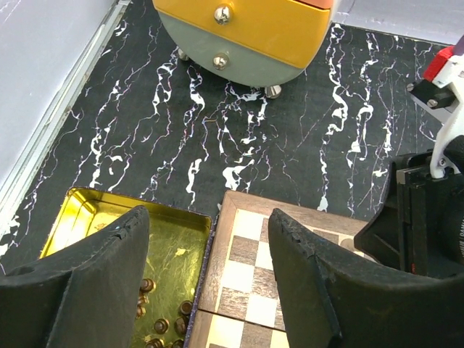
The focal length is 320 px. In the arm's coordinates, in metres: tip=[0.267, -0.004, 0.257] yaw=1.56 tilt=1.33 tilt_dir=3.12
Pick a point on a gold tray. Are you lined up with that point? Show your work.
Gold tray: pixel (90, 209)
Where the gripper would land, going straight down: (201, 278)
Error right in the picture: about -0.141 m
Error up in the picture: about 0.084 m
Picture right, in the arm's axes = (cos(yaw), sin(yaw)) = (cos(1.56), sin(1.56)) = (0.011, 1.000)
Picture up, in the arm's axes = (-sin(yaw), cos(yaw)) = (-1.000, 0.011)
Move = error right * picture right + error up * picture up = -0.141 * (0.011, 1.000) + 0.084 * (-1.000, 0.011) = (-0.086, -0.140) m
Target = tip + move = (0.267, -0.004) + (-0.086, -0.140) = (0.181, -0.144) m
Length of the move = sqrt((-0.086)^2 + (-0.140)^2) = 0.164 m
Lined up (within 0.02 m)? 0.164 >= 0.02, so no
